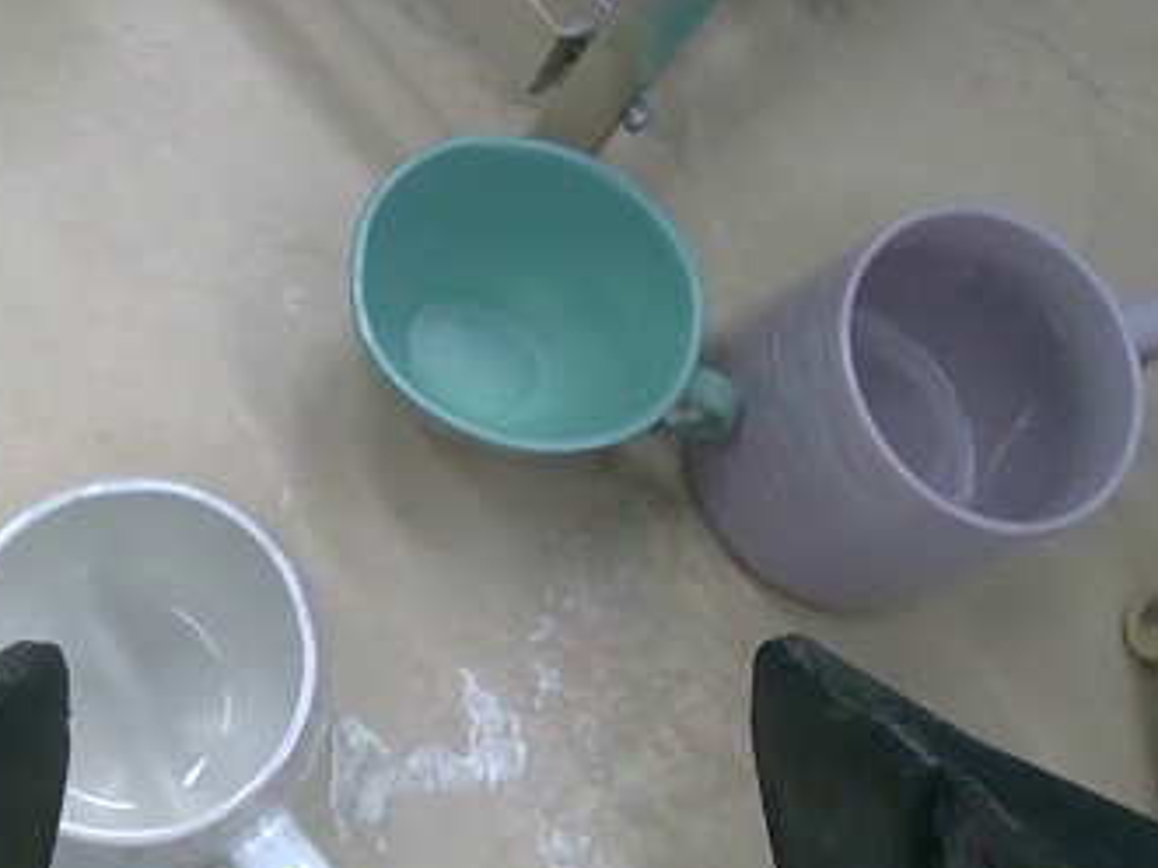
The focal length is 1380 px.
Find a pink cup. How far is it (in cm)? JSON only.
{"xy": [942, 386], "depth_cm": 42.7}
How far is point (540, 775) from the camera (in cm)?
38.9
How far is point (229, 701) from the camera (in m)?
0.360
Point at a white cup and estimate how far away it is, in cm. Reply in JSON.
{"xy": [173, 607], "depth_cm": 35.4}
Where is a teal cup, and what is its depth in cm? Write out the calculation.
Pixel: (530, 299)
Endpoints: (354, 311), (699, 277)
Apparent span = √((699 - 354)² + (311 - 277)²) = 347 px
True span ≈ 9.3 cm
Distance = focal length · true span / apparent span = 1380 · 9.3 / 347 = 37.0 cm
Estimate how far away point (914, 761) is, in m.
0.105
